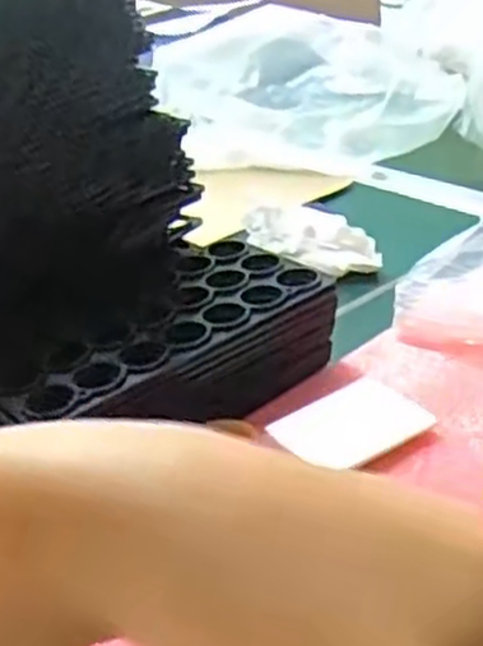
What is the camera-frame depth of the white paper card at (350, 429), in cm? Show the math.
Edges: (264, 430), (435, 419)
Physical span across the line of sight ≈ 8.8 cm
Span in the image = √((435 − 264)² + (430 − 419)²) = 171 px
Focal length ≈ 890 px
Distance from the camera = focal length × physical span / span in the image = 890 × 8.8 / 171 = 45.8 cm
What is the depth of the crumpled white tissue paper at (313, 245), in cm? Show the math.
Edges: (244, 218), (382, 266)
Physical span across the line of sight ≈ 10.4 cm
Span in the image = √((382 − 244)² + (266 − 218)²) = 146 px
Distance from the camera = focal length × physical span / span in the image = 890 × 10.4 / 146 = 63.4 cm
